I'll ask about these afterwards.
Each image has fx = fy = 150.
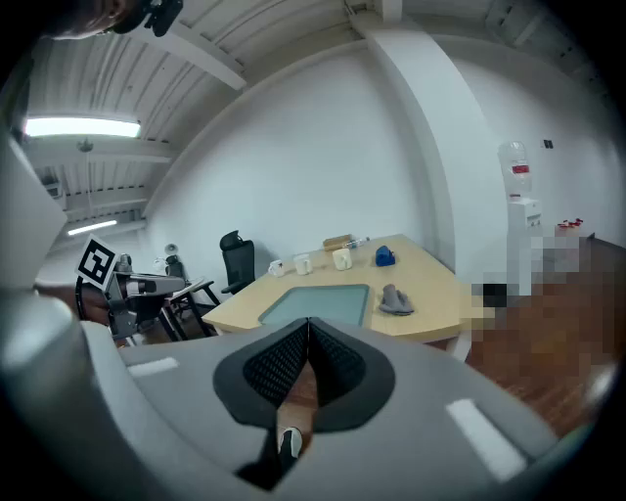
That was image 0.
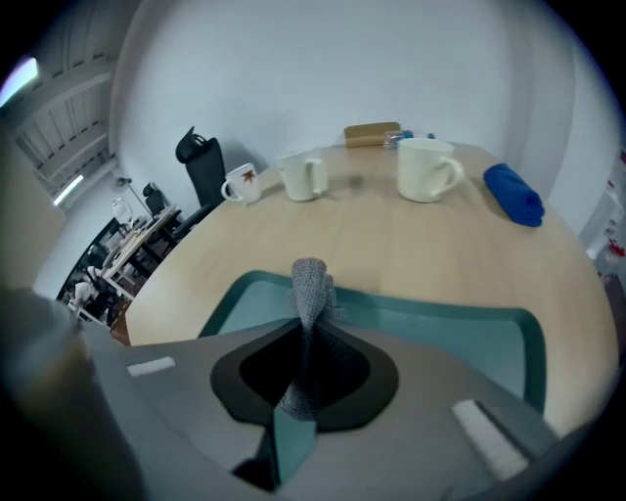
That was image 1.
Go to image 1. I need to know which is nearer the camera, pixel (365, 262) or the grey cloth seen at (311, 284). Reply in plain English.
The grey cloth seen at (311, 284) is closest.
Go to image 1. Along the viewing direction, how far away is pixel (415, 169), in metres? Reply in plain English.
0.176 m from the camera.
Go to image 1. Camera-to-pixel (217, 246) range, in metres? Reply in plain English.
0.272 m or so.
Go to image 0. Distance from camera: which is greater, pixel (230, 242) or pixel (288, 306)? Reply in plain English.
Pixel (230, 242) sits farther back.
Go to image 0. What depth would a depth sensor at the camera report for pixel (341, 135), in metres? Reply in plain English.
I'd estimate 1.061 m.
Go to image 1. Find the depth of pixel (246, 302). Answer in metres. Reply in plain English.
It's roughly 0.161 m from the lens.
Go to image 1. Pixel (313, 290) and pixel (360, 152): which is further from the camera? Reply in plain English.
That's pixel (360, 152).
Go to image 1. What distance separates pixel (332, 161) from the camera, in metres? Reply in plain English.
About 0.455 m from the camera.
